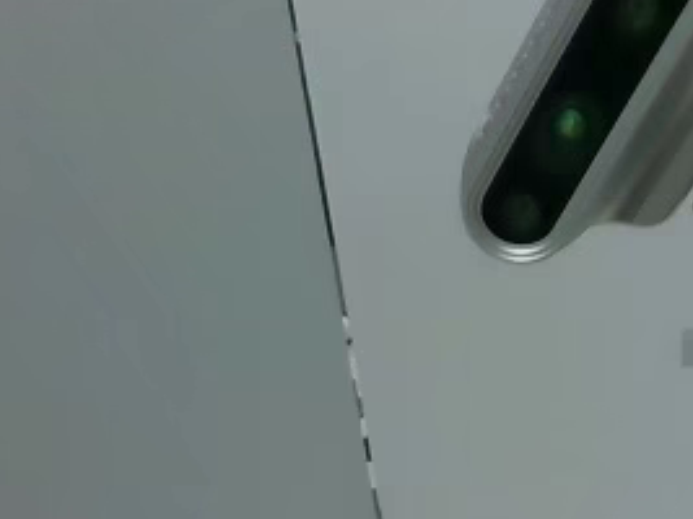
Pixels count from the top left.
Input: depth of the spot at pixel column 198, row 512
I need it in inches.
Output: 27.3 in
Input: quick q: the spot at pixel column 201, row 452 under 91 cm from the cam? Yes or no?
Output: yes
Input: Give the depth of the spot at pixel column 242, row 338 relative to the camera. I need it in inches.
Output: 29.9 in
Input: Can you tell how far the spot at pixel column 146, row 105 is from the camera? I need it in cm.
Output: 71.4 cm
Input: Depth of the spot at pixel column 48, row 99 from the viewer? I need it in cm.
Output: 64.3 cm
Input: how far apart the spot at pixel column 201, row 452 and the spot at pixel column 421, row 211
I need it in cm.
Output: 21.4 cm
